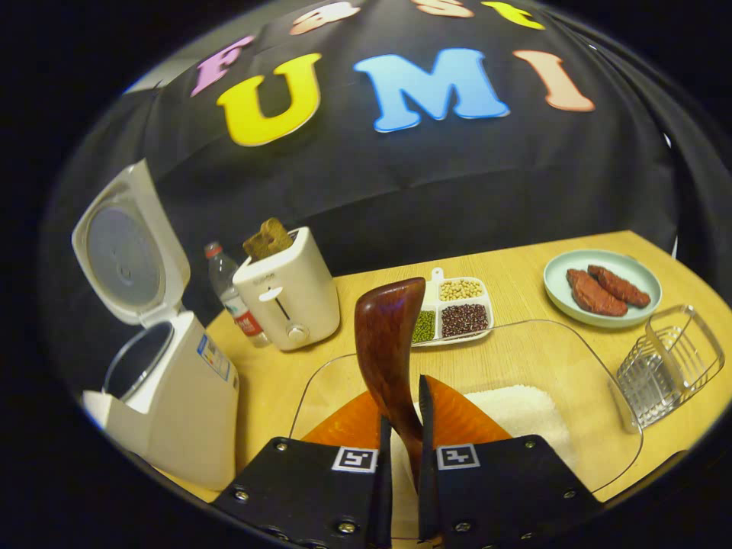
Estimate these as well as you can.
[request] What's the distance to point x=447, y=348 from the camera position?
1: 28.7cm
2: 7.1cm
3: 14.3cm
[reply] 1
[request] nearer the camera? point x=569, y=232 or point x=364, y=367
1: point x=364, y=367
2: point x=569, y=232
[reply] 1
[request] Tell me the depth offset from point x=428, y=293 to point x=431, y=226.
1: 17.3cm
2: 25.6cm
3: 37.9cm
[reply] 1
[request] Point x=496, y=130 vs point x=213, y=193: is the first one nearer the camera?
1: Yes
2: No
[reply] 1
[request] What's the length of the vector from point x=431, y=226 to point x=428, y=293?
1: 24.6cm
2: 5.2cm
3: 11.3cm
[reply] 1
